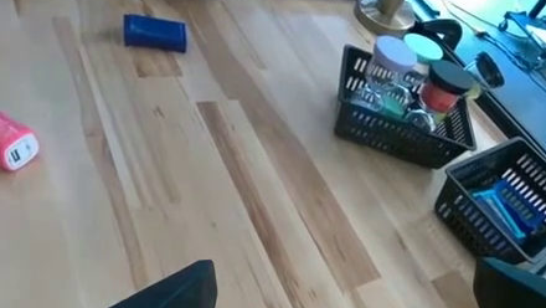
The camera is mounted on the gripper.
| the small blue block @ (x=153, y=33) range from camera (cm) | 42 |
